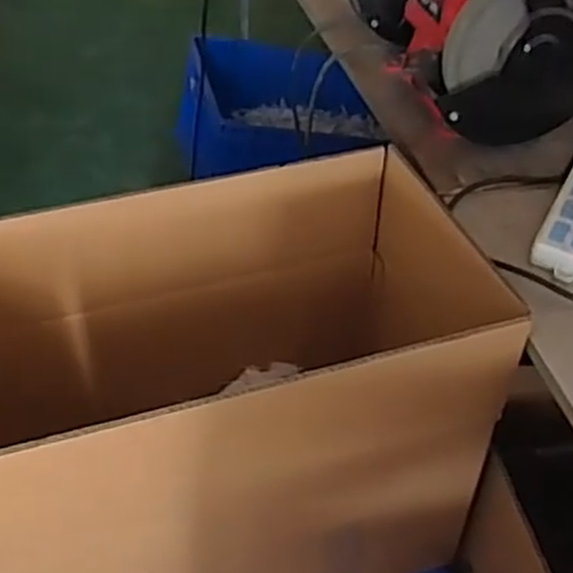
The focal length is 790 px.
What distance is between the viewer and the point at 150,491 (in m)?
0.675

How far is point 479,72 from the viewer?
0.881 metres

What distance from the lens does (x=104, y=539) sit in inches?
27.79

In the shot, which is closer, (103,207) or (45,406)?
(103,207)

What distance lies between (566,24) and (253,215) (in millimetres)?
408

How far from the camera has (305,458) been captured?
2.565 ft

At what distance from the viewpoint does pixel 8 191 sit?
2502 millimetres

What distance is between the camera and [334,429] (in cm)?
76.4

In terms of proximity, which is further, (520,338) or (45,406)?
(45,406)

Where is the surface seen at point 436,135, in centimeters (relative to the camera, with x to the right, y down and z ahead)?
(18.9, -19.0, 99.8)

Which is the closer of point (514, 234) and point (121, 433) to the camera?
point (121, 433)

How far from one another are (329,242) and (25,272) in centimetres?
38.3

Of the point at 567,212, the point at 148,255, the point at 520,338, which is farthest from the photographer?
the point at 148,255

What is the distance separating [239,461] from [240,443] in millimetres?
26

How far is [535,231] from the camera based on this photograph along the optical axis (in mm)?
837

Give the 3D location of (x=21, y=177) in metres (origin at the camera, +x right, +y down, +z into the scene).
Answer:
(-0.850, -0.348, 2.506)

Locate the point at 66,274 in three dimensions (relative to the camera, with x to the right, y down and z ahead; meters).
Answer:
(-0.249, -0.014, 0.886)

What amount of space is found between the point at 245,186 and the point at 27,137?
5.851 ft

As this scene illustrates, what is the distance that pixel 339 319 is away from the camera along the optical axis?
110.7 cm

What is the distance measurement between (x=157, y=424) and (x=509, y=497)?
457mm

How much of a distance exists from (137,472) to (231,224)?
1.292 ft

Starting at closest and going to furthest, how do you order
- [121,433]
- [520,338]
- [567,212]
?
[121,433], [520,338], [567,212]

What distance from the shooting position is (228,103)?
2.028 metres
